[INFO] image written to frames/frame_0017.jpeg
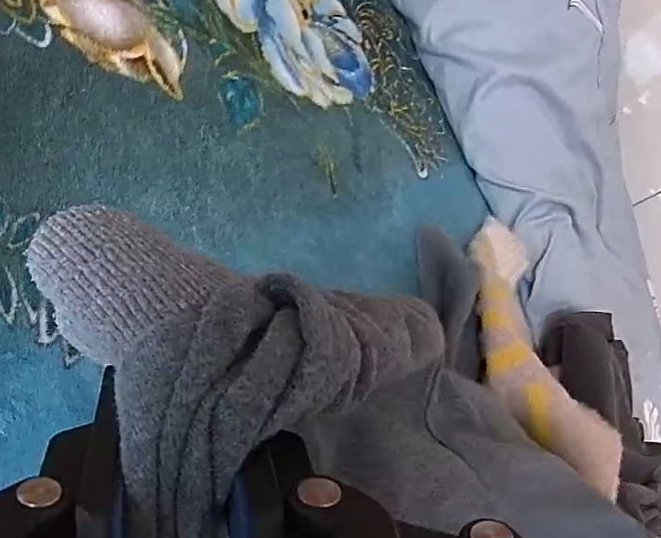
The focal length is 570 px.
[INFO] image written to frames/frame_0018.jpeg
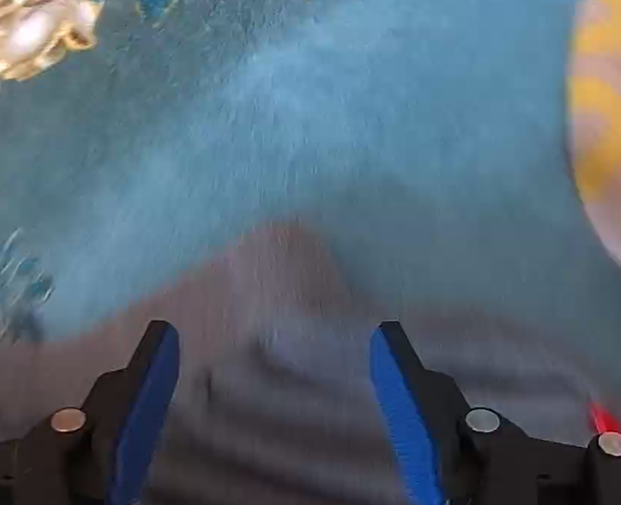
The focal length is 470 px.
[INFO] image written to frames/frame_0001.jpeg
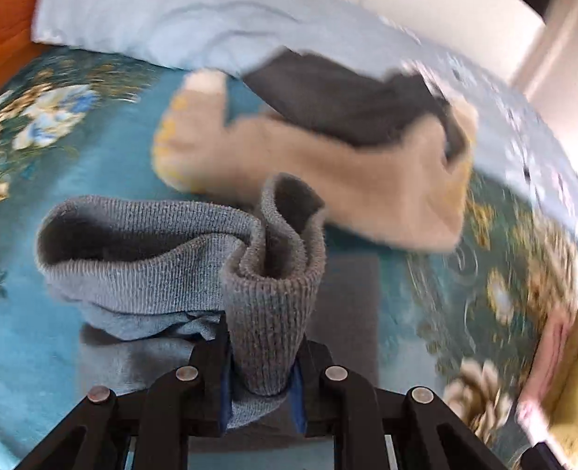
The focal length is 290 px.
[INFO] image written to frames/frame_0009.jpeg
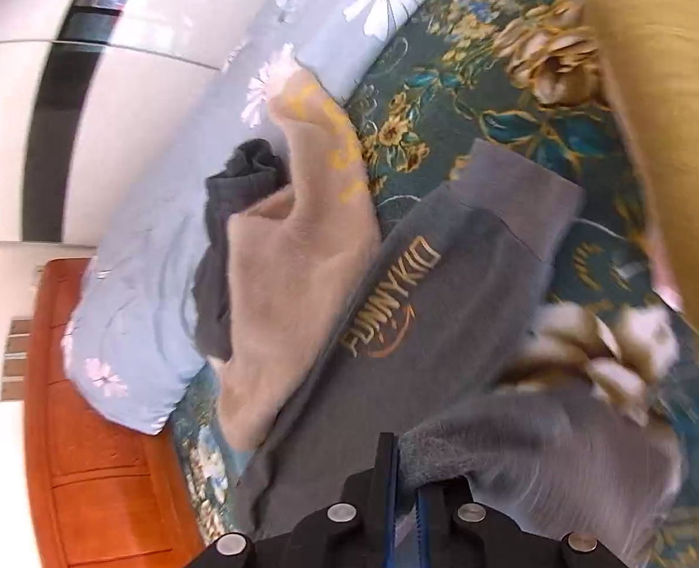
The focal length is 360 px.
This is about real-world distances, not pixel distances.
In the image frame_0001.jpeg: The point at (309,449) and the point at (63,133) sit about fifty-seven centimetres from each other.
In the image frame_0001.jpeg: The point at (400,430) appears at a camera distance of six centimetres.
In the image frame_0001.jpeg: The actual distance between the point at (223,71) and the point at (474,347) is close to fifty-nine centimetres.
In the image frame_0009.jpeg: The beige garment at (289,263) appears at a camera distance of forty-three centimetres.
